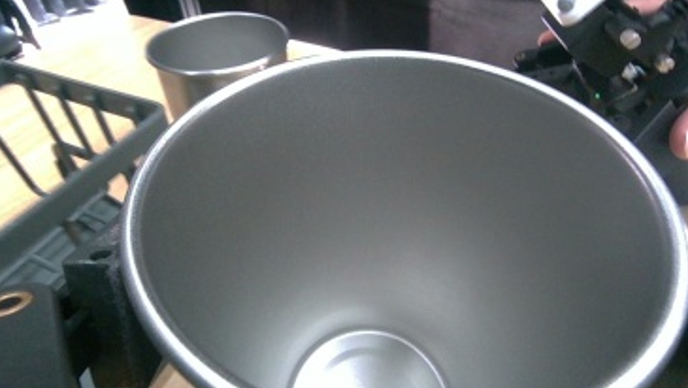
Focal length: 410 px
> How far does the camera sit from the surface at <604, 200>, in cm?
Approximately 7.0 cm.
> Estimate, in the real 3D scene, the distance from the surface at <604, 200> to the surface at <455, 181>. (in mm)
It comes to 31 mm.
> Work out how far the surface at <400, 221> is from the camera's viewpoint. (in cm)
That's 10.3 cm.
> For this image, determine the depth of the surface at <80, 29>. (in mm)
Depth: 1769 mm.
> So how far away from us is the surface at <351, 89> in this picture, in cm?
It's roughly 8.9 cm from the lens.
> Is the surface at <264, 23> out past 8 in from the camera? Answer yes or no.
yes
